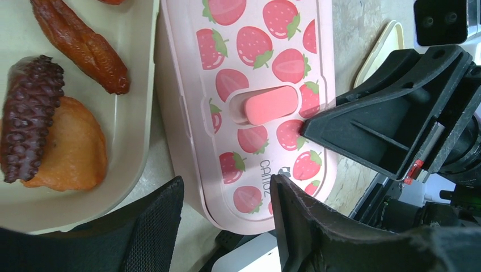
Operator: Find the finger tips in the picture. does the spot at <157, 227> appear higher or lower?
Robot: lower
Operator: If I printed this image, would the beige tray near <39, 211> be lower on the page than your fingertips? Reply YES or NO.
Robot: YES
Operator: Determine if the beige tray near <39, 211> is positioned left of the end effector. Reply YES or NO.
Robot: YES
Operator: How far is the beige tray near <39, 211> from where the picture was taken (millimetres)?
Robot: 119 millimetres
